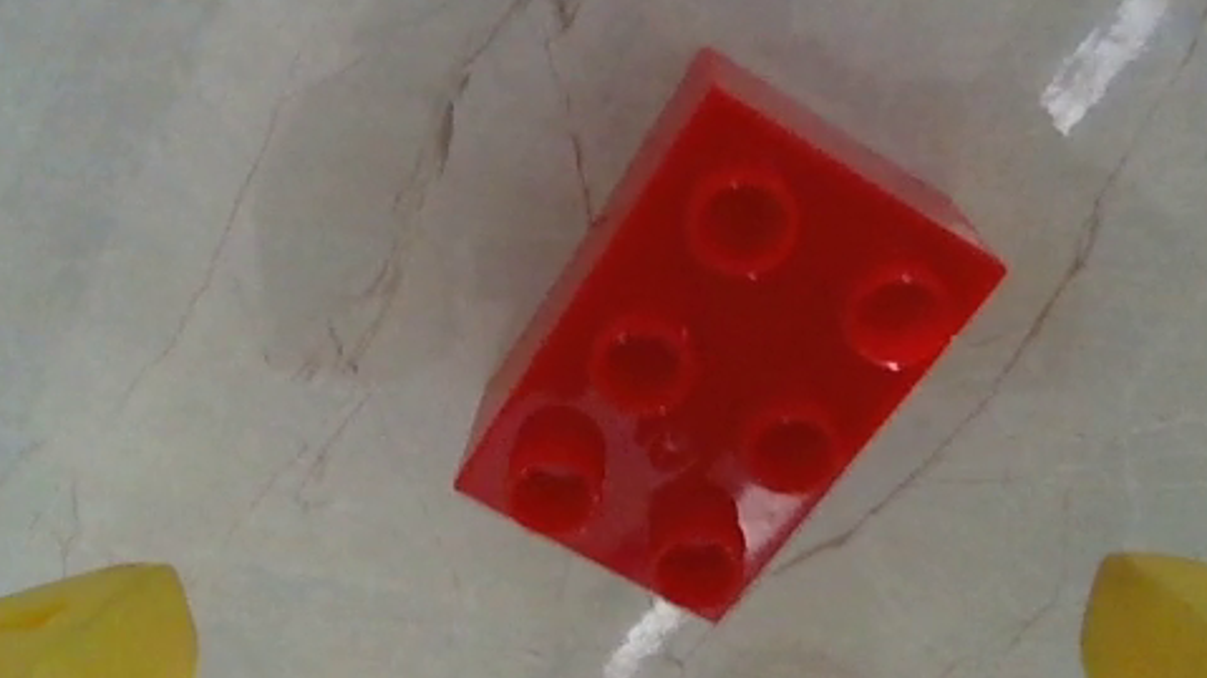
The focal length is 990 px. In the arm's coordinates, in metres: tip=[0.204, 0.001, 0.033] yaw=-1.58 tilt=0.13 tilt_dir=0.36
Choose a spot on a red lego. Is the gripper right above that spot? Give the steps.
Red lego: pixel (726, 328)
Spot straight below the gripper: (636, 569)
Offset right in the image ≈ 0.008 m
Offset up in the image ≈ 0.026 m
Image right, in the arm's axes = (cos(yaw), sin(yaw)) = (cos(-1.58), sin(-1.58)) = (-0.009, -1.000)
Image up, in the arm's axes = (-sin(yaw), cos(yaw)) = (1.000, -0.009)
Move = offset right × image right + offset up × image up = 0.008 × (-0.009, -1.000) + 0.026 × (1.000, -0.009) = (0.026, -0.008) m
Goal = tip + move = (0.204, 0.001) + (0.026, -0.008) = (0.230, -0.007) m
Length of the move = √(0.026² + (-0.008)²) = 0.027 m
Lined up (within 0.02 m)? 0.027 ≥ 0.02, so no
